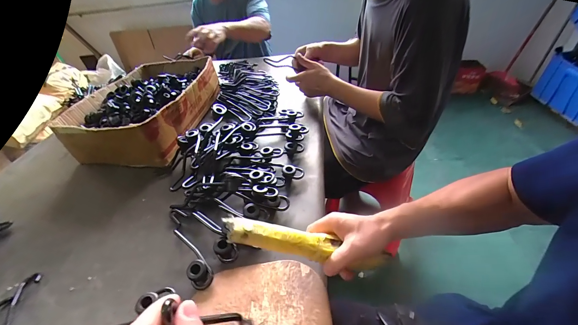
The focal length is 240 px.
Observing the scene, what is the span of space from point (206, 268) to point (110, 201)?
1.116 feet

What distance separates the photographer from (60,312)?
397 millimetres

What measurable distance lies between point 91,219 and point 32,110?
1.58 metres

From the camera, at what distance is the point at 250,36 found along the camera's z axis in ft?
3.41

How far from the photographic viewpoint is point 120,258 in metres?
0.46

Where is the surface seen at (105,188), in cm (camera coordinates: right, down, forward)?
(-45.6, 6.5, 60.9)

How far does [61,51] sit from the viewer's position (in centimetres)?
202.8

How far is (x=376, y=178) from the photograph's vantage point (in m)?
0.83

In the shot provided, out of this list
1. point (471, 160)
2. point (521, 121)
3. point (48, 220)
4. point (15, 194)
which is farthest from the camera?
point (521, 121)

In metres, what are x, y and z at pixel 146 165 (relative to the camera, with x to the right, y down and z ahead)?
(-0.376, 0.007, 0.644)

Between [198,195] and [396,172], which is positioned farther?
[396,172]

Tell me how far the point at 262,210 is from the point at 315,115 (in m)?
0.40

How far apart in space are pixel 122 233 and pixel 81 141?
10.62 inches

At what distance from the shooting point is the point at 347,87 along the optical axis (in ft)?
2.30

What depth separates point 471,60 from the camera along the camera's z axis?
2145 millimetres

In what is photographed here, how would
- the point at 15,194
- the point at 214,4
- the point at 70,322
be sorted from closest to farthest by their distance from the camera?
the point at 70,322, the point at 15,194, the point at 214,4

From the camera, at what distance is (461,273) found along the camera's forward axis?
3.396ft

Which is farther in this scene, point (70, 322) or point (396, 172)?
point (396, 172)

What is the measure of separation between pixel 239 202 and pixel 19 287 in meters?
0.40

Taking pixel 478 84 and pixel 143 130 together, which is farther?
pixel 478 84

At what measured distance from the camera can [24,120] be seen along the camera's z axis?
142.8 centimetres

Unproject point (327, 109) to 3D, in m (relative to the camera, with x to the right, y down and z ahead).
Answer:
(0.164, -0.222, 1.030)

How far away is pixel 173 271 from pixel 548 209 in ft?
1.78
